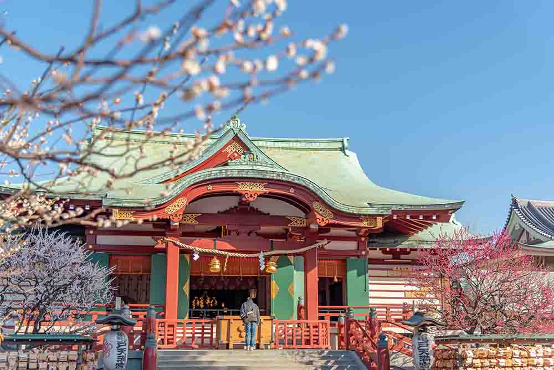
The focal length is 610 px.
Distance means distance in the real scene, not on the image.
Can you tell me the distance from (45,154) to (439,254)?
14960mm

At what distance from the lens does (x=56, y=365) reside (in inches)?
472

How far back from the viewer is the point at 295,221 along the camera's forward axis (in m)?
18.2

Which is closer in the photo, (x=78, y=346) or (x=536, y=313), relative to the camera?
(x=78, y=346)

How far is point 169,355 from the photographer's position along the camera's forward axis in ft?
48.0

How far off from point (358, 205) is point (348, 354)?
4573mm

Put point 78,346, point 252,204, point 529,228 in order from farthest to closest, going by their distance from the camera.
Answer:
1. point 529,228
2. point 252,204
3. point 78,346

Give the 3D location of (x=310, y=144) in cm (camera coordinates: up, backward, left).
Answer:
(173, -2627, -144)

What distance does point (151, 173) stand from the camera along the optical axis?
74.2ft

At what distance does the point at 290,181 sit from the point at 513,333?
6.93 meters

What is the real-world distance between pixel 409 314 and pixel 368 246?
266 centimetres

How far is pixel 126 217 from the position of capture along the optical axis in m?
16.5

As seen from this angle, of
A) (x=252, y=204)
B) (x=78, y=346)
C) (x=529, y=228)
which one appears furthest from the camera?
(x=529, y=228)

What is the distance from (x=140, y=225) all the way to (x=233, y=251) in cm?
299

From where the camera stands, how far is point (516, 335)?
43.8ft

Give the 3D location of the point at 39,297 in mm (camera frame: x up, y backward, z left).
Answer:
(-2653, -14352, 5586)

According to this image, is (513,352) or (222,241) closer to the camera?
(513,352)

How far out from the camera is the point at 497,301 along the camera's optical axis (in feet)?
54.5

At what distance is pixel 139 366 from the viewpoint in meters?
14.0

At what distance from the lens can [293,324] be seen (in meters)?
16.1

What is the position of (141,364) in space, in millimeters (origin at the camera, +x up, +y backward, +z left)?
(-4120, -13977, 3104)

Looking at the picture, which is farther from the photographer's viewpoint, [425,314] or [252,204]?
[252,204]

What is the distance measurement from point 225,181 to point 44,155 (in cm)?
1215
